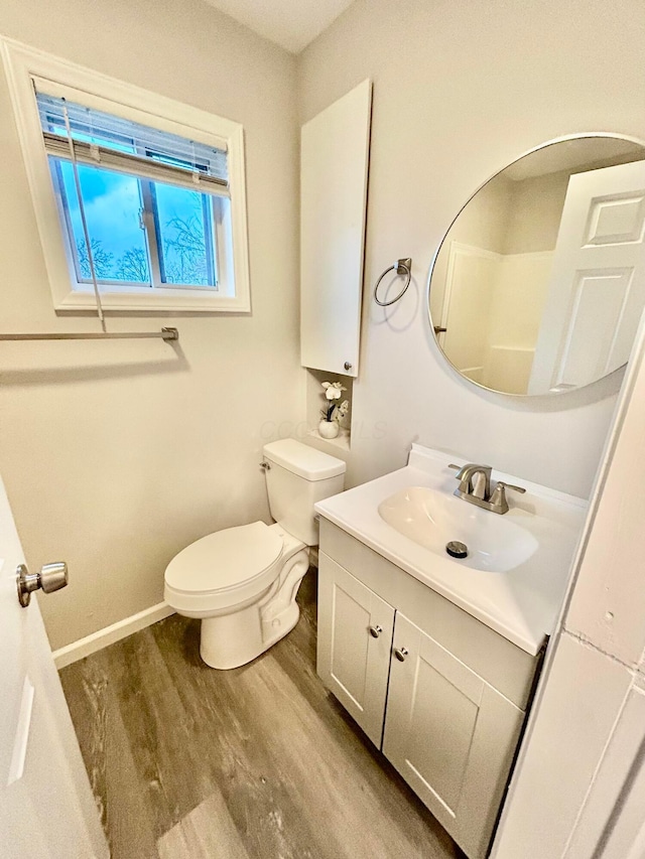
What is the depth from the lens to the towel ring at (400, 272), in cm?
125.5
